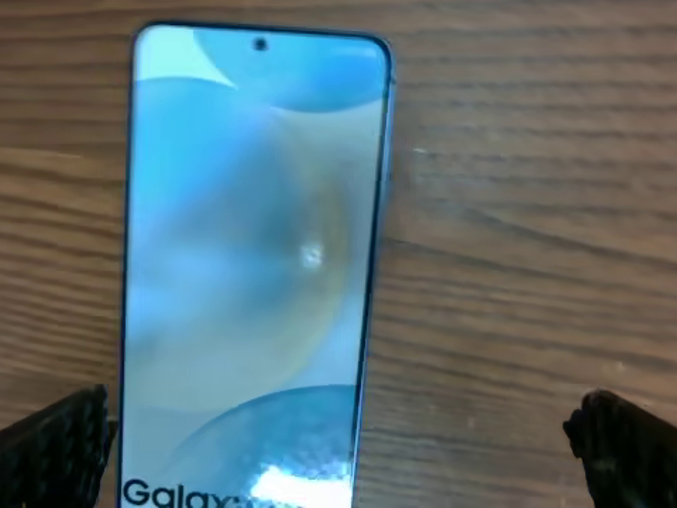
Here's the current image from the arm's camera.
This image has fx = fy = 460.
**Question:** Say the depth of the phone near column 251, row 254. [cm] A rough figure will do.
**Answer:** I'd estimate 13 centimetres.

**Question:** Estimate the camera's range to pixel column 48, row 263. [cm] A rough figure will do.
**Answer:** Close to 14 centimetres.

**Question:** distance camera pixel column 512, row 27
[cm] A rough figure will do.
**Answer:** I'd say 13 centimetres.

